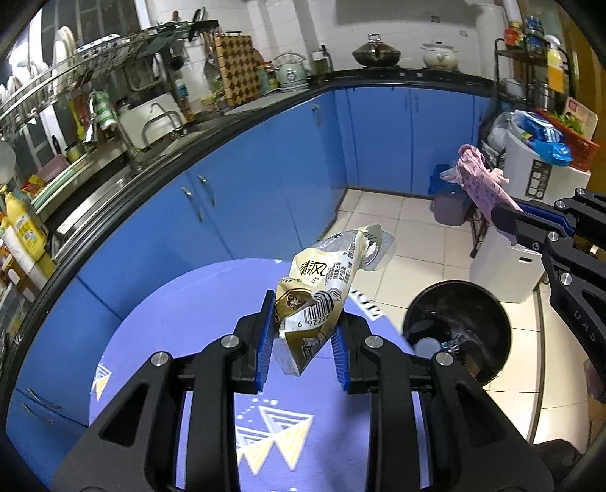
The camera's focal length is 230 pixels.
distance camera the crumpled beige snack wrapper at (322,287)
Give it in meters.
0.091 meters
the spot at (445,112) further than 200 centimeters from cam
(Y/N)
N
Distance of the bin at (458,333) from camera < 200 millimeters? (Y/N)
N
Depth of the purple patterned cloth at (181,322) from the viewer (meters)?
0.357 meters
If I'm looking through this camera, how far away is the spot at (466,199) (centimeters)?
101.0 centimeters
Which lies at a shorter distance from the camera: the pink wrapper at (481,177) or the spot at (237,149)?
the pink wrapper at (481,177)
